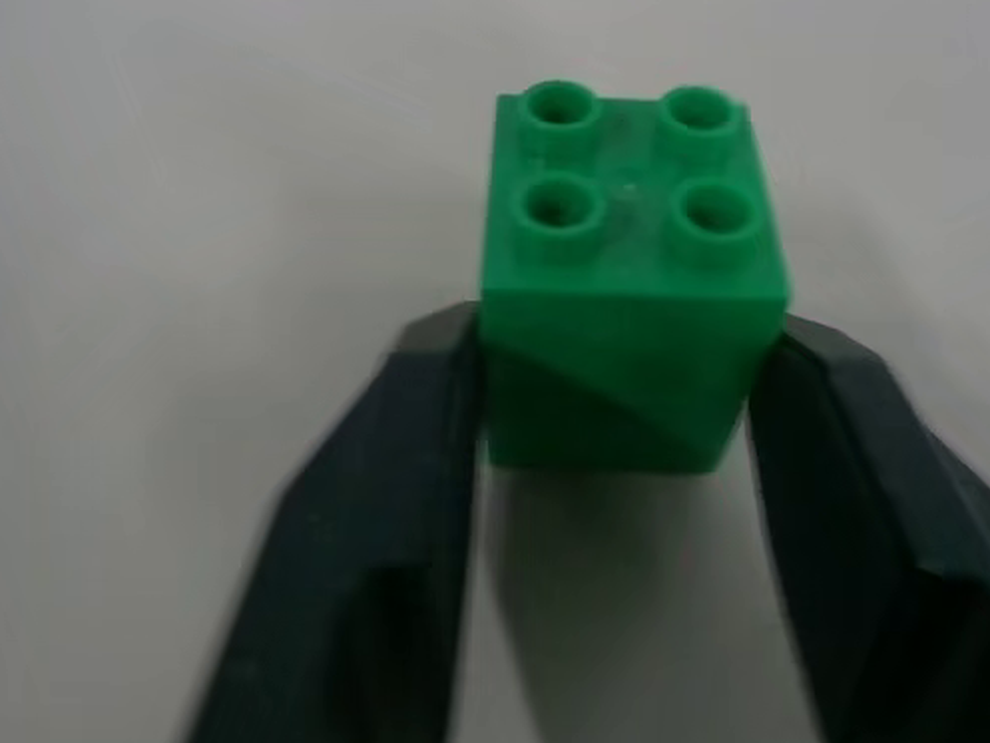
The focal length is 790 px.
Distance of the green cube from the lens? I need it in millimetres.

83 millimetres

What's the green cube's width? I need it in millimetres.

32 millimetres

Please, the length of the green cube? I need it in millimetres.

46 millimetres

